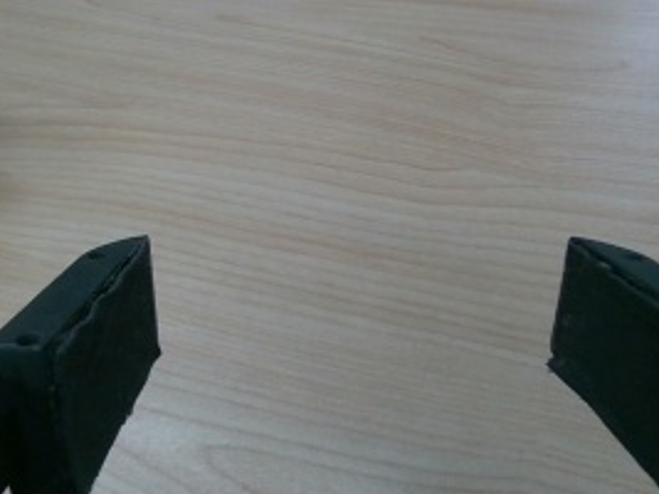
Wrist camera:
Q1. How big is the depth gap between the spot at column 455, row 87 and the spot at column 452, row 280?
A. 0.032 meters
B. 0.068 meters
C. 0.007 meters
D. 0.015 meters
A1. B

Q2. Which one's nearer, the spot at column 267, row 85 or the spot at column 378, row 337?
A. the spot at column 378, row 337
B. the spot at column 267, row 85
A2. A

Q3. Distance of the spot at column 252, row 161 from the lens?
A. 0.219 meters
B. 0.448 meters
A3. A

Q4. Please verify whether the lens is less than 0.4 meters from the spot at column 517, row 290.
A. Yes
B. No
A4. A

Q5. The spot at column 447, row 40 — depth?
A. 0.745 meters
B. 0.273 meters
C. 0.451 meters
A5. B

